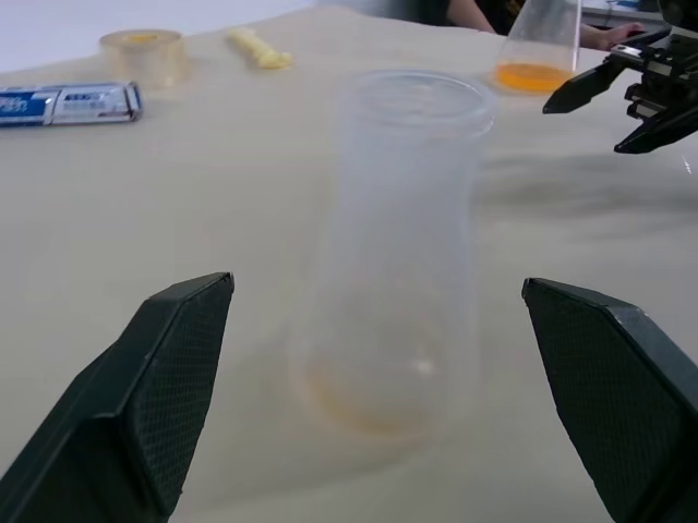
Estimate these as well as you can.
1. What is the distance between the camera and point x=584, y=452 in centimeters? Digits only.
8
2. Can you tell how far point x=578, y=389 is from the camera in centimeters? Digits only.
8
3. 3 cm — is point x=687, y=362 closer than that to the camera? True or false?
False.
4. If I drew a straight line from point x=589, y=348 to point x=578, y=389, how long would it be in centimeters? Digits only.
1
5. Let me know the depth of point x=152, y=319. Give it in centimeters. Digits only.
7
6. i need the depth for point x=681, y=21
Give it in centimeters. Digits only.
30
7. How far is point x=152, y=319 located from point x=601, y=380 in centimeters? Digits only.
8
